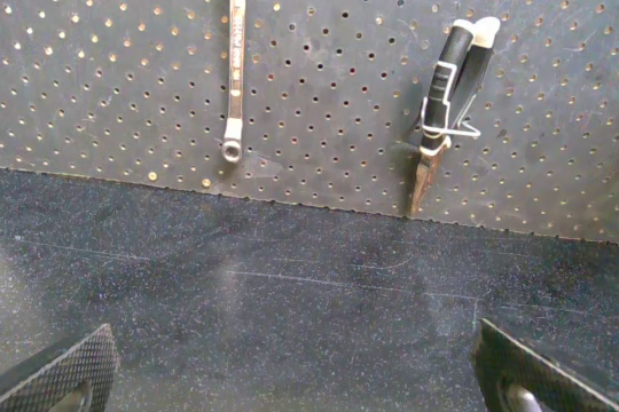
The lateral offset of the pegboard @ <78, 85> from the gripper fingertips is 192 mm left.
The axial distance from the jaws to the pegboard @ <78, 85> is 244 mm.
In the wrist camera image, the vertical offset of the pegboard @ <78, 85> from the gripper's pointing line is 27 mm up.
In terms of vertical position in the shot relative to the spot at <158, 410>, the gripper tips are further up.
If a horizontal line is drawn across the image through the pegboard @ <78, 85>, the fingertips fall below it.
